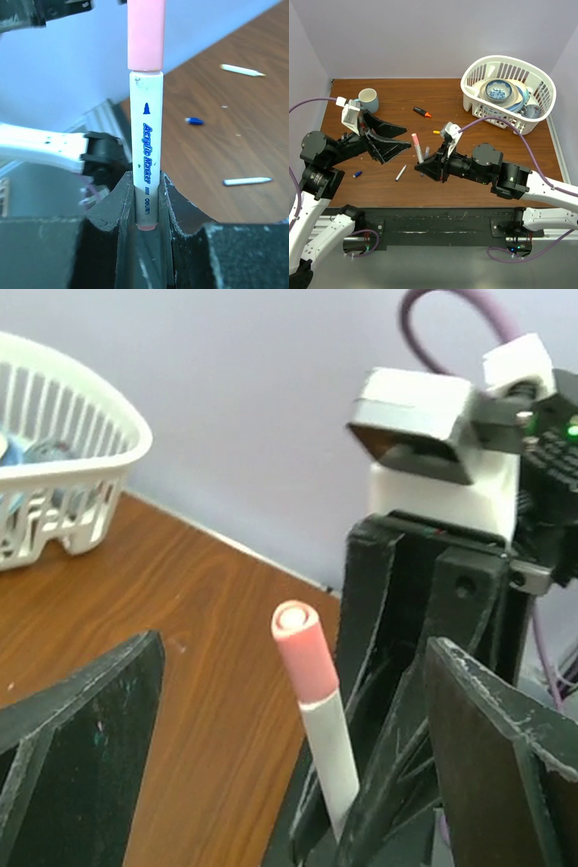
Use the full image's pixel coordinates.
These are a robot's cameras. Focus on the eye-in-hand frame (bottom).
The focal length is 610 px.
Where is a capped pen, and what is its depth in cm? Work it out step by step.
Pixel: (331, 737)
Endpoints: (303, 723), (341, 711)
Span in the image = sqrt((341 - 303)^2 + (723 - 711)^2) = 40 px
True span ≈ 1.2 cm
Distance from the camera = focal length * true span / span in the image = 610 * 1.2 / 40 = 18.3 cm
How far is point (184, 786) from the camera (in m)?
0.569
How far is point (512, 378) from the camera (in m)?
0.210
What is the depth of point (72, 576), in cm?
71.9
